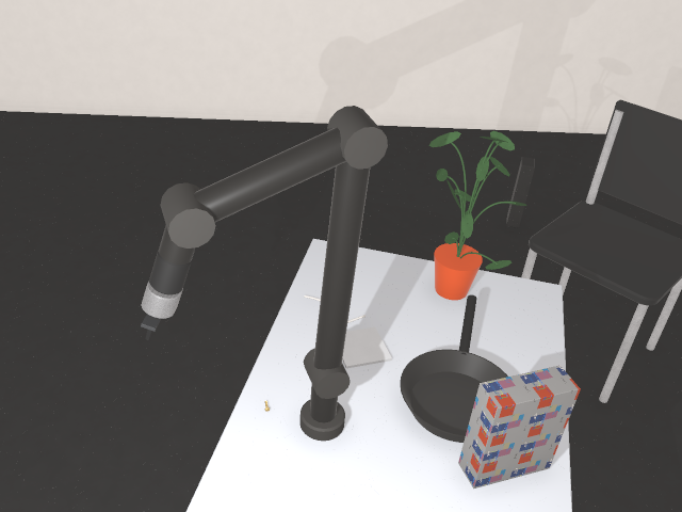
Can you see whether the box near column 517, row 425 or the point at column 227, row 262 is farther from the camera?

the point at column 227, row 262

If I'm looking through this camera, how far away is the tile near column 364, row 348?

1.58 m

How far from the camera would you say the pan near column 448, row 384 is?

1.51 m

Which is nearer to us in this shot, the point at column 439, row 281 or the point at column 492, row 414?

the point at column 492, row 414

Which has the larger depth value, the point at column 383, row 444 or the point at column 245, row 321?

the point at column 245, row 321

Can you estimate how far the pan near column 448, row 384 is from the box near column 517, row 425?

0.29 m

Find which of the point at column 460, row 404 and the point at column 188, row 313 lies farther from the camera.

the point at column 188, row 313

